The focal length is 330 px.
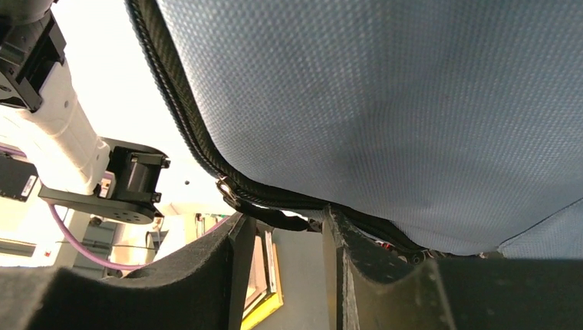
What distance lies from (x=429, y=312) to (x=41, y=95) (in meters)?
0.301

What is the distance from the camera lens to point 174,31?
0.226 feet

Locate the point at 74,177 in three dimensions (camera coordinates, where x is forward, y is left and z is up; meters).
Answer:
(0.364, 0.233, -0.014)

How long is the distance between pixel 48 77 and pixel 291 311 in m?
0.549

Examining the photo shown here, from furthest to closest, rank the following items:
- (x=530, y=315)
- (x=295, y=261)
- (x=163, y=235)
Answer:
(x=163, y=235) > (x=295, y=261) > (x=530, y=315)

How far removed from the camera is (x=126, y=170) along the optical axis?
0.420m

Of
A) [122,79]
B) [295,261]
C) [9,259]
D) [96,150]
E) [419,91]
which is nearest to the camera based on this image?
[419,91]

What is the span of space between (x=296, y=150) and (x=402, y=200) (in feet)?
0.192

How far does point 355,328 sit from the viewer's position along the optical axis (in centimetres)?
6.9

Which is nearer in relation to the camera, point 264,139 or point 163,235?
point 264,139

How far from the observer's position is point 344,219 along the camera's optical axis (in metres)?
0.120

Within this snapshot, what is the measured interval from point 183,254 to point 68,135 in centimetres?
28.5

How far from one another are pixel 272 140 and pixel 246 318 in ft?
2.388

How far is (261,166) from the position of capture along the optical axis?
115 millimetres

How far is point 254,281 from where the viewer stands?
67.9 cm

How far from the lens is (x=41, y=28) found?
0.760 ft

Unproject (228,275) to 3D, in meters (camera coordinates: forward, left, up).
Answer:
(0.099, 0.019, -0.033)

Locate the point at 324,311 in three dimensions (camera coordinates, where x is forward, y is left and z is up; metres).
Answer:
(0.560, -0.056, -0.250)

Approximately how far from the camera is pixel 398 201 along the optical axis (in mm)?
139

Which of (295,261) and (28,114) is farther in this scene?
(295,261)

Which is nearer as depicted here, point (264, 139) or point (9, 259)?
point (264, 139)

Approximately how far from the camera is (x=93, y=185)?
0.386m

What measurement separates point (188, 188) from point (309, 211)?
0.313 m
